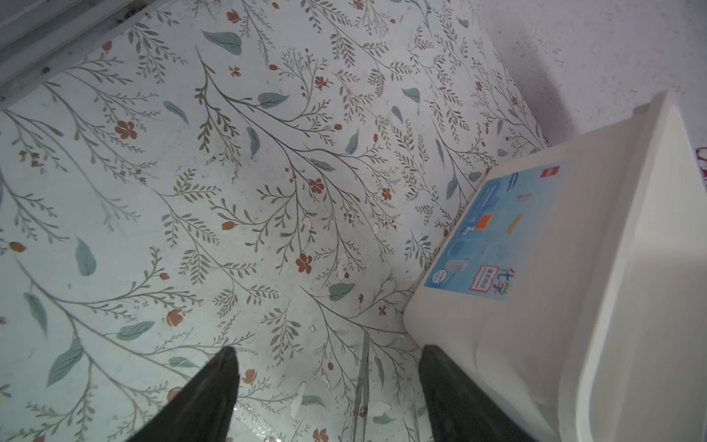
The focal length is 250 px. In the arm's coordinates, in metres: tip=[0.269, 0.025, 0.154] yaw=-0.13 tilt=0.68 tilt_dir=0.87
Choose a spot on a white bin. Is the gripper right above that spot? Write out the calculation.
White bin: at (560, 297)
Spot straight below the gripper: (264, 291)
Error right in the picture ≈ 0.185 m
Error up in the picture ≈ 0.006 m (measured parallel to the ground, though from here the point appears below the landing spot)
Picture right, in the arm's axes = (cos(yaw), sin(yaw)) = (cos(-0.13), sin(-0.13)) = (0.992, -0.130)
Picture up, in the arm's axes = (-sin(yaw), cos(yaw)) = (0.130, 0.992)
Move = error right × picture right + error up × picture up = 0.185 × (0.992, -0.130) + 0.006 × (0.130, 0.992) = (0.184, -0.018) m
New position = tip + move = (0.269, 0.025) + (0.184, -0.018) = (0.453, 0.007) m
Distance to move = √(0.184² + (-0.018)²) = 0.185 m
Lined up (within 0.02 m)? 0.185 ≥ 0.02, so no
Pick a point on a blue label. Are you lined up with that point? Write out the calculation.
Blue label: at (484, 256)
Spot straight below the gripper: (264, 291)
Error right in the picture ≈ 0.208 m
Error up in the picture ≈ 0.028 m
Picture right, in the arm's axes = (cos(yaw), sin(yaw)) = (cos(-0.13), sin(-0.13)) = (0.992, -0.130)
Picture up, in the arm's axes = (-sin(yaw), cos(yaw)) = (0.130, 0.992)
Move = error right × picture right + error up × picture up = 0.208 × (0.992, -0.130) + 0.028 × (0.130, 0.992) = (0.210, 0.001) m
New position = tip + move = (0.269, 0.025) + (0.210, 0.001) = (0.479, 0.026) m
Distance to move = √(0.210² + 0.001²) = 0.210 m
Lined up (within 0.02 m)? 0.210 ≥ 0.02, so no
